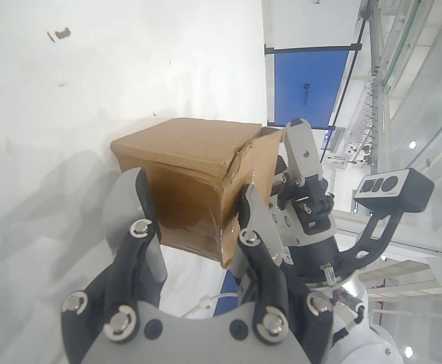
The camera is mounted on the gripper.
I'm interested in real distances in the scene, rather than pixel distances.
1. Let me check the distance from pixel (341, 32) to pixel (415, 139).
3.67 meters
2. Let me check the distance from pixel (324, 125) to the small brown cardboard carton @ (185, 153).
3.97 meters
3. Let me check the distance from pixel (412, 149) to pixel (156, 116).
6.25 meters
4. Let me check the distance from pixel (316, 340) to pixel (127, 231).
0.09 meters
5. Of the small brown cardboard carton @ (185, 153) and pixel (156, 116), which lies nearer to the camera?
the small brown cardboard carton @ (185, 153)
